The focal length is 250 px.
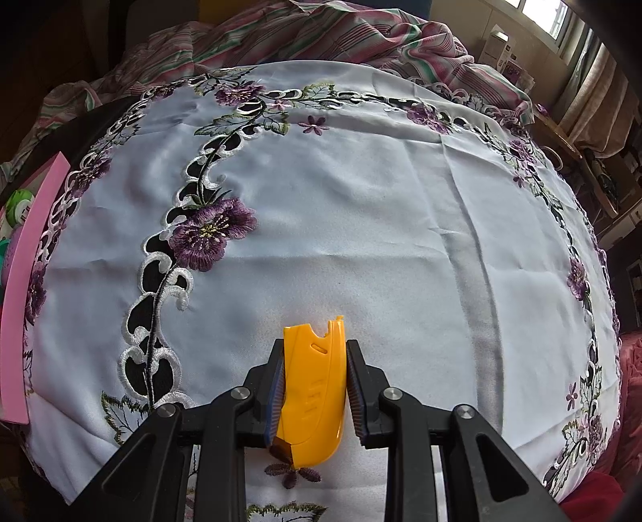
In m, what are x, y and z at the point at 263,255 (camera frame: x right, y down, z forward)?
(-0.031, -0.015, 0.147)

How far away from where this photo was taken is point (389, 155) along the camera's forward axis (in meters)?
0.197

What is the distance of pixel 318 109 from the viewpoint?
0.212 metres

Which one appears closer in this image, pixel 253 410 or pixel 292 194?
pixel 253 410

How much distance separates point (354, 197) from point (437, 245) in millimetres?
71

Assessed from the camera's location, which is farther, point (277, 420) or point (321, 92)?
point (321, 92)

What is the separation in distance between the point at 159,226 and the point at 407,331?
18.0 cm

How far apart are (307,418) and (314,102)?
293 millimetres

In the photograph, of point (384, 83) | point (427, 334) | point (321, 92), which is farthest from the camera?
point (384, 83)

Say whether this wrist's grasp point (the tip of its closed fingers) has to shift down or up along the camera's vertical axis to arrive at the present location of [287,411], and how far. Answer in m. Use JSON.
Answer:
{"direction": "down", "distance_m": 0.018}

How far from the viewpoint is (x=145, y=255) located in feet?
0.451

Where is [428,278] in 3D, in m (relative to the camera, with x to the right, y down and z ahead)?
(0.075, -0.002, 0.152)

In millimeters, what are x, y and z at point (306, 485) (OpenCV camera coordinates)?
(-5, 105, 94)

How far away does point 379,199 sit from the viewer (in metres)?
0.174

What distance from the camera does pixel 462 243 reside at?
16.5cm

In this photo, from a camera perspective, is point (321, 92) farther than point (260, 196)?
Yes

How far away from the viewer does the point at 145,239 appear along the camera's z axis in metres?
0.142

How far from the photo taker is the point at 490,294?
0.491 ft

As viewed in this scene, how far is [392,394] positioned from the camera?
0.077 meters

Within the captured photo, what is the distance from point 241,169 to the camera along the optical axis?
175 millimetres

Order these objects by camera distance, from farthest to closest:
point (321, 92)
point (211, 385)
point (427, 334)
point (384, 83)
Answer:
point (384, 83) > point (321, 92) > point (427, 334) > point (211, 385)

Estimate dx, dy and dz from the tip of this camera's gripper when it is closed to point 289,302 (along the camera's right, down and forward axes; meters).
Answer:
(-0.016, -0.024, 0.008)

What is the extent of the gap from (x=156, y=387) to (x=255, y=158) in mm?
181

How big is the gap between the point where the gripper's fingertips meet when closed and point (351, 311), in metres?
0.028

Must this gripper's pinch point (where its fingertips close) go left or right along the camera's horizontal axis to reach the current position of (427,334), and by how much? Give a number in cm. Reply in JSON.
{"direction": "right", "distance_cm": 6.6}

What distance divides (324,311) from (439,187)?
15.3cm

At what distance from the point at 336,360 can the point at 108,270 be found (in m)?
0.164
